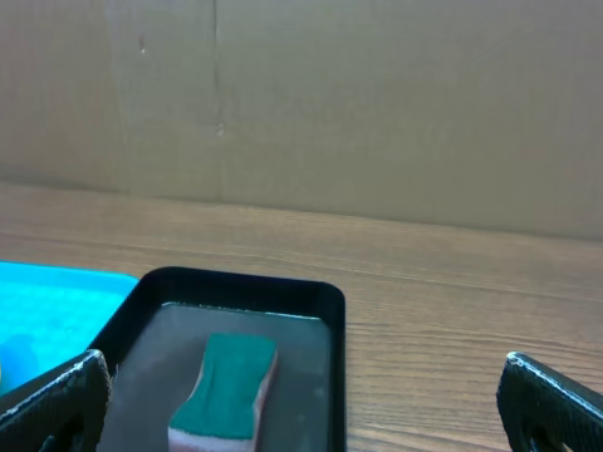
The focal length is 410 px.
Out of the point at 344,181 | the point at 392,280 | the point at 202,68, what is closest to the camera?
the point at 392,280

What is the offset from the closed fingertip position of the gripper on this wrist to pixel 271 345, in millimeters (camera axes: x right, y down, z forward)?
(-23, 60, 225)

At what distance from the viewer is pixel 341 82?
0.537 metres

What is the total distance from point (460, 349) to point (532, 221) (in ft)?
1.058

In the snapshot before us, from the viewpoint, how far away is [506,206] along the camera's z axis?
593mm

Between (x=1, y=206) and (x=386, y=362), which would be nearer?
(x=386, y=362)

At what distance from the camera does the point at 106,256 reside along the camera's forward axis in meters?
0.476

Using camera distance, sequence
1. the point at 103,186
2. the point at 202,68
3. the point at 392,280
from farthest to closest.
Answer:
the point at 103,186 → the point at 202,68 → the point at 392,280

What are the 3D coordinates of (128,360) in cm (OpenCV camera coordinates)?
(-14.0, 11.0, 33.1)

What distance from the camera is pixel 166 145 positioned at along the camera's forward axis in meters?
0.603

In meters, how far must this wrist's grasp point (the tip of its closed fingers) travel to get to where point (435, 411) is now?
0.261

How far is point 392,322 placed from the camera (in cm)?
40.5

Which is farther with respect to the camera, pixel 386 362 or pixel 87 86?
pixel 87 86

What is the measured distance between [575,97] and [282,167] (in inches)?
15.62

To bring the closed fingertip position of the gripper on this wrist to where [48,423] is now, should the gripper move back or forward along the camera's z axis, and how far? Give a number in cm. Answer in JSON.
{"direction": "back", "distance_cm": 2.1}

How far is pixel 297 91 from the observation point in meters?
0.549

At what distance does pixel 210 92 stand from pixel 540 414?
21.96 inches

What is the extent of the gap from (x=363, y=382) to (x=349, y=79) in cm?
37.9

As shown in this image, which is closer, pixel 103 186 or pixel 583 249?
pixel 583 249

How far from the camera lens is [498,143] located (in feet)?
1.812

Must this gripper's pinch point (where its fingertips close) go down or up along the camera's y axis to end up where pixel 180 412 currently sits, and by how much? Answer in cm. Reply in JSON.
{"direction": "down", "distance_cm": 8.4}

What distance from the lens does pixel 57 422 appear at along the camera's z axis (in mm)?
77

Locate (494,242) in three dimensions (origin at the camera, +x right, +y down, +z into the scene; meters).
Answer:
(0.274, 0.024, 0.577)

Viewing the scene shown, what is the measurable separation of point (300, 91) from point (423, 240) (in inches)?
10.49

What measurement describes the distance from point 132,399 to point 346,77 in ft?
1.443

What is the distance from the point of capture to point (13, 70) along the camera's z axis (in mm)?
580

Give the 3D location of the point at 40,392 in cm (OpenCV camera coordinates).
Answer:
(-4.7, 3.0, 7.2)
